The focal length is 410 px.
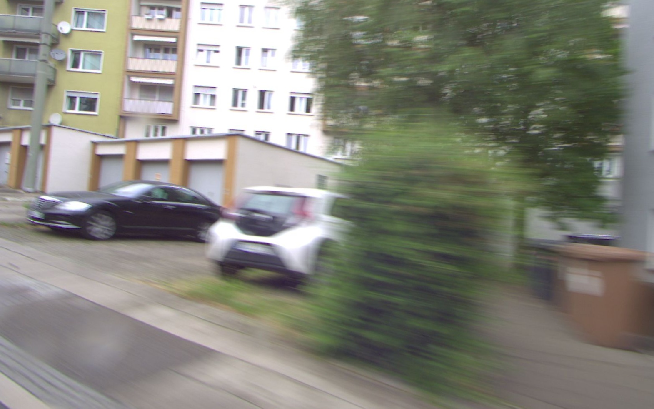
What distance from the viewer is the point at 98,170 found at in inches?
815

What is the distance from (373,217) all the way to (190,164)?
606 inches

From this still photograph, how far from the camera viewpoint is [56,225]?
880cm

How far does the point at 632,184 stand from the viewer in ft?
35.9

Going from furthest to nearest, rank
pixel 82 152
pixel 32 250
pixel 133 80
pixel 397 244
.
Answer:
pixel 133 80, pixel 82 152, pixel 32 250, pixel 397 244

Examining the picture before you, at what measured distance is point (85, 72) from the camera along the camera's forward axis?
1126 inches

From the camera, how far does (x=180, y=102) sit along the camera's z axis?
91.7ft

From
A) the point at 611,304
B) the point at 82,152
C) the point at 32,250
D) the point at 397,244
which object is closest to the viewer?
the point at 397,244

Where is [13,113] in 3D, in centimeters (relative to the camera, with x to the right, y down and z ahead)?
(-2122, -593, 2873)

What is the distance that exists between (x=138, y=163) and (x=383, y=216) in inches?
714

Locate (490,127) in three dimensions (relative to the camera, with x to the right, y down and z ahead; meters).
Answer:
(3.39, -1.53, 8.35)

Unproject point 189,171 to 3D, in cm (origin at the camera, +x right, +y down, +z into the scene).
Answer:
(-573, -133, 1743)

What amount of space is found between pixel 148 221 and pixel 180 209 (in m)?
0.95

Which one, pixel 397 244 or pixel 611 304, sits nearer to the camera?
pixel 397 244

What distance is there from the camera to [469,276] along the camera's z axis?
3.25 meters

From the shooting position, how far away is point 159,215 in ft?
34.4

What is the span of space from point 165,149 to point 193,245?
28.1 ft

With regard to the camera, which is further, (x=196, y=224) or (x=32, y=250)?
(x=196, y=224)

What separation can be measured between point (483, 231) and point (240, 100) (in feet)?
86.8

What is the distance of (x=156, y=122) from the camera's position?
28.1 m

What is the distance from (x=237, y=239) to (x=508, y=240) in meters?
3.80

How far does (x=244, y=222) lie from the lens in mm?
5872

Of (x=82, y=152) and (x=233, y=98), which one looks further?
(x=233, y=98)
